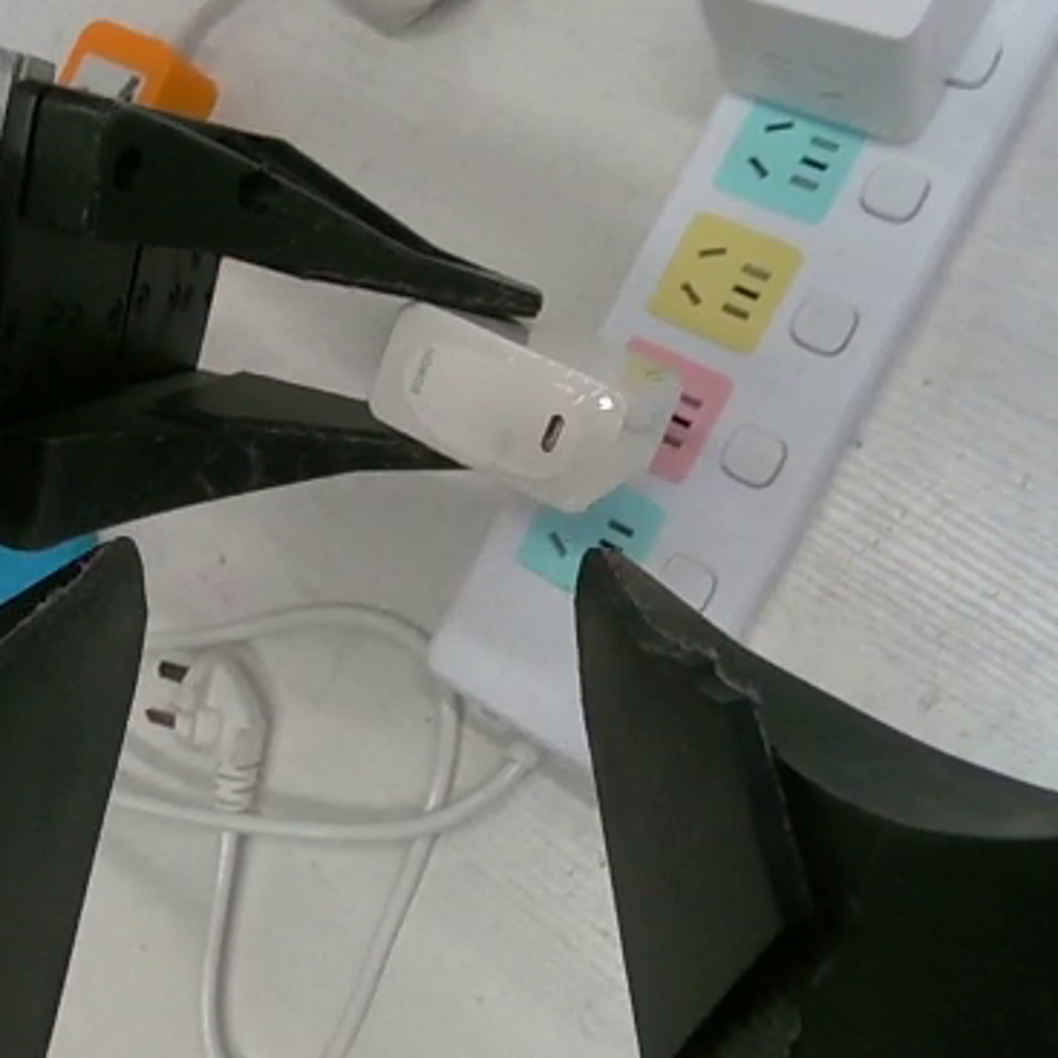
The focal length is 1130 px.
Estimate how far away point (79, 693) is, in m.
0.127
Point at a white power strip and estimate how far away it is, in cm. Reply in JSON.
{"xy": [791, 260], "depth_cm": 32.2}
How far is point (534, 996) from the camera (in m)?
0.346
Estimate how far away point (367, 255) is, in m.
0.233
